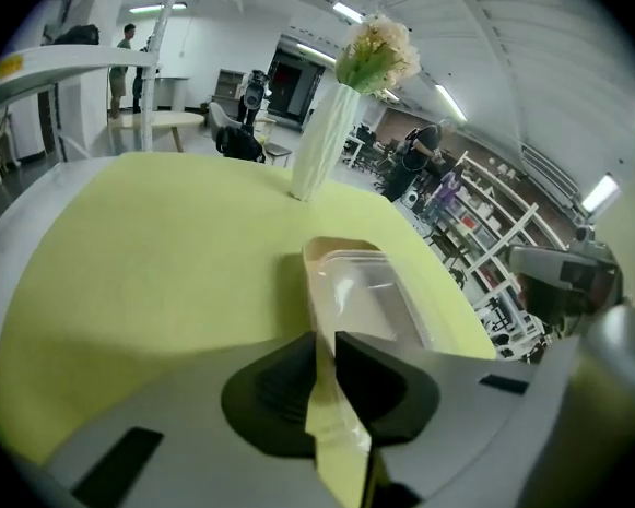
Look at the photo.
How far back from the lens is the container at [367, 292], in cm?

21.0 centimetres

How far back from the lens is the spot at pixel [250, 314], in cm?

15.8 centimetres

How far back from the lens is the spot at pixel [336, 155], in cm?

28.3 centimetres

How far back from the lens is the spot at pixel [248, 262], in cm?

19.5 centimetres

